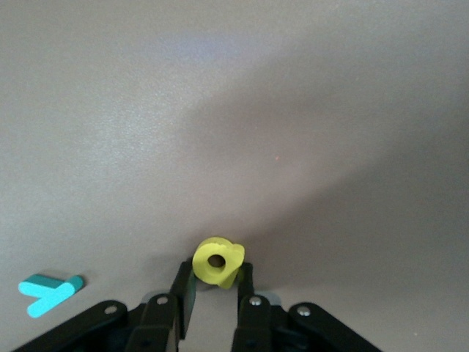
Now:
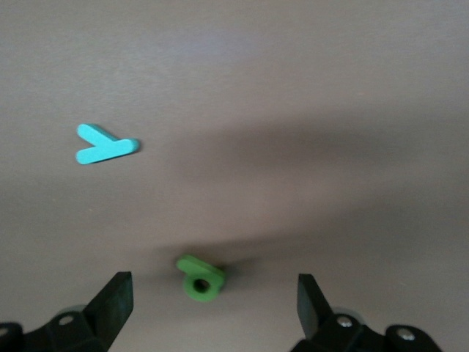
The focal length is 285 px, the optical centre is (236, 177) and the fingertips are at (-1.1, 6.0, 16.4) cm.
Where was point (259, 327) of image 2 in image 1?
out of view
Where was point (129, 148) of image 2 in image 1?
[71, 290]
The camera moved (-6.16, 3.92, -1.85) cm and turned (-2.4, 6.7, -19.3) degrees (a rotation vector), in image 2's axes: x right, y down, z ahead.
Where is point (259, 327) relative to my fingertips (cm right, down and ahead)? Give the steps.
In image 1: out of view, so can't triangulate
Estimated depth ≈ 20.0 cm
Right of the camera ≈ 1.6 cm
Down from the camera ≈ 10.7 cm
From the fingertips = (right, down, depth) − fingertips = (1.6, 10.7, 20.0) − (-1.1, 6.0, 16.4) = (2.7, 4.7, 3.6) cm
Between the fingers? no
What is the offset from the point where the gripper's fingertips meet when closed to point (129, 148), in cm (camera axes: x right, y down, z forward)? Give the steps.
In image 1: (71, 290)
Lens distortion: small
Without the rotation = (71, 290) rotated by (2.4, -6.7, 19.3) degrees = (-3, 215)
Shift in x = -3 − 129 = -132 px
Pixels from centre = -3 − 236 = -239 px
Depth = (focal length × move right − pixels from centre × move ahead) ÷ shift = (285 × (-6.16) − (-239) × (-1.85)) ÷ (-132) = (-1755.6 − 442.15) ÷ (-132) = -2197.75 ÷ (-132) = 16.6 cm
Right of the camera = (x − centre x) × depth ÷ focal length = (129 − 236) × 16.6 ÷ 285 = -6.2 cm
Down from the camera = (y − centre y) × depth ÷ focal length = (148 − 177) × 16.6 ÷ 285 = -1.7 cm
From the fingertips = (right, down, depth) − fingertips = (-6.2, -1.7, 16.6) − (-1.1, 6.0, 16.4) = (-5.1, -7.7, 0.2) cm
Between the fingers? no
